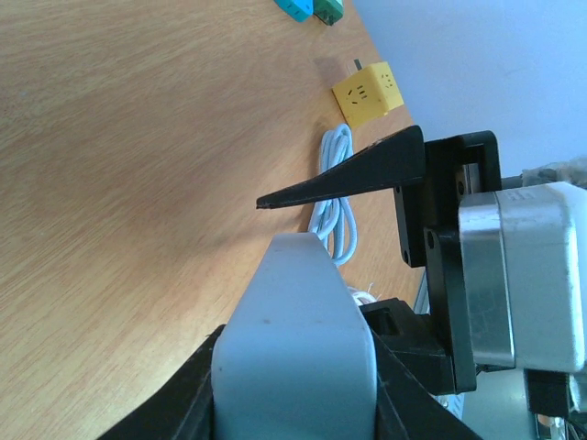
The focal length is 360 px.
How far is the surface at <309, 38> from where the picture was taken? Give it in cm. Depth: 44.6 centimetres.
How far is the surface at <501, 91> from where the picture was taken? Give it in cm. Depth: 60.1 centimetres.
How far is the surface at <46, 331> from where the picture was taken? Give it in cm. Depth: 18.3 centimetres.
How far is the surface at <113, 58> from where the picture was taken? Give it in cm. Depth: 24.9 centimetres.
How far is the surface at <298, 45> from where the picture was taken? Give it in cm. Depth: 42.5 centimetres.
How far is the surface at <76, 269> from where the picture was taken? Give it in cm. Depth: 20.0 centimetres.
